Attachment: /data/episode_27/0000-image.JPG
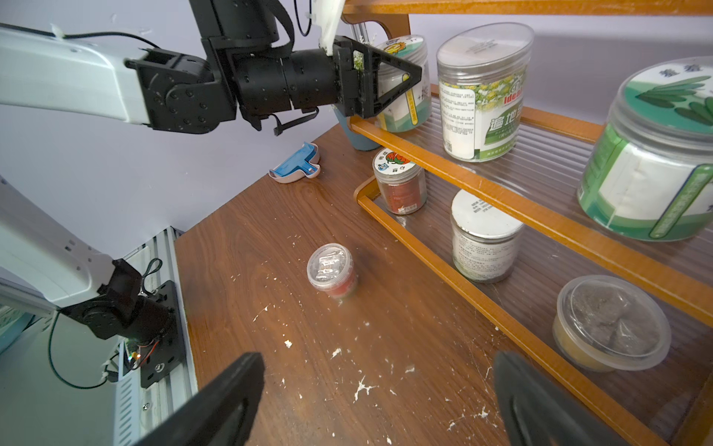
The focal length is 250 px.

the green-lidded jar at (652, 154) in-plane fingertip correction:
right 17.2 centimetres and up 5.6 centimetres
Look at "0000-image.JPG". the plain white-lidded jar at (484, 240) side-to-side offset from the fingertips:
right 12.9 centimetres
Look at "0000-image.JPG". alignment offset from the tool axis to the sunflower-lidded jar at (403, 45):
right 4.1 centimetres and up 13.5 centimetres
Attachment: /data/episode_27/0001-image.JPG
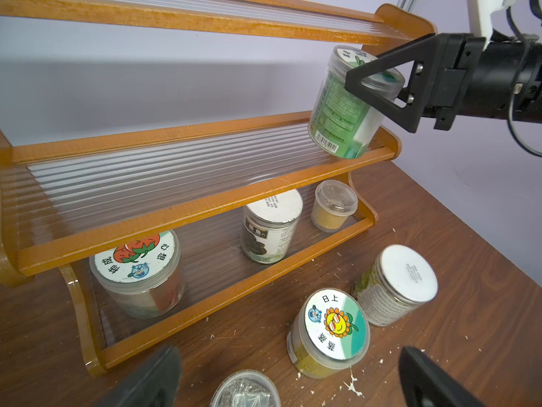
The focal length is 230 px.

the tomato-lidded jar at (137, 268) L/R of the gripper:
left
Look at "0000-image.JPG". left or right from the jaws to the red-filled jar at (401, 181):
right
